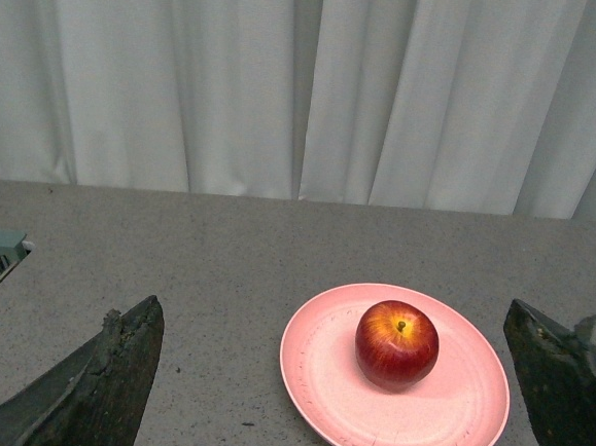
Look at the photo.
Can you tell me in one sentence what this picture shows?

A dark red apple sits on a pink plate on a dark grey surface, with a pale curtain behind it and dark gripper fingers at the edges.

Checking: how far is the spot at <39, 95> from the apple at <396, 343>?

68.1 cm

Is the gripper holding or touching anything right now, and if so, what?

Nothing, it looks empty.

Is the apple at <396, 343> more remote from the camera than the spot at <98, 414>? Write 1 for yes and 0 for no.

1

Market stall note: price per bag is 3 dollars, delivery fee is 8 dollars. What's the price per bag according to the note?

3 dollars

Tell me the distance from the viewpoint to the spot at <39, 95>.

67.5 cm

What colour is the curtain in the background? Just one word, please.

Grey

